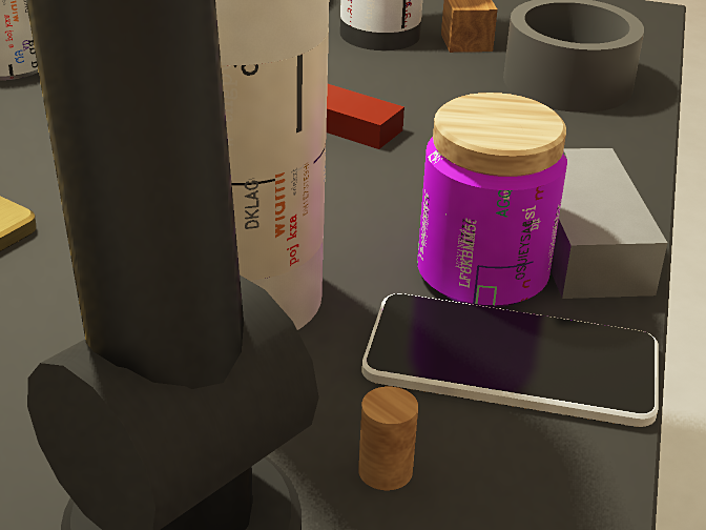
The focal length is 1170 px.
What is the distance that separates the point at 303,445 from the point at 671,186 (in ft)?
1.106

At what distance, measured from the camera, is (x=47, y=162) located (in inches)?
29.28

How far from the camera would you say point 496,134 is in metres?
0.589

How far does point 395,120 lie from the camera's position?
781 mm

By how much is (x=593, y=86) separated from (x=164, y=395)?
0.521 metres

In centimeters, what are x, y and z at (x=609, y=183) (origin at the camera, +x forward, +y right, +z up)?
(67.7, 15.0, 4.7)

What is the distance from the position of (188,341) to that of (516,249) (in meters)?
0.265

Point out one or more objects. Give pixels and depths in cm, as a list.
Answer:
- cube (469,25): 89.7 cm
- jar (492,199): 58.6 cm
- phone (515,359): 58.2 cm

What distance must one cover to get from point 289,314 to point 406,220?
5.22 inches

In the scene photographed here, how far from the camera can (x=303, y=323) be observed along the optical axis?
61.0cm

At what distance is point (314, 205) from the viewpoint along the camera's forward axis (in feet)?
1.898

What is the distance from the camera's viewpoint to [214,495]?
0.421m

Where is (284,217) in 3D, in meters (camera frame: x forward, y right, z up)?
(0.563, -0.033, 0.023)

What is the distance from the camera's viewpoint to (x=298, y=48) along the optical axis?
0.519 metres

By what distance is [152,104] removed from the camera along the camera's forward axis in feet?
1.104

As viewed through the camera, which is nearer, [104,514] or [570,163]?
[104,514]

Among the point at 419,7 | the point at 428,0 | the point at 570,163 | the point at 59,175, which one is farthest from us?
the point at 428,0

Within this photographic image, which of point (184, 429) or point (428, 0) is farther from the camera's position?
point (428, 0)
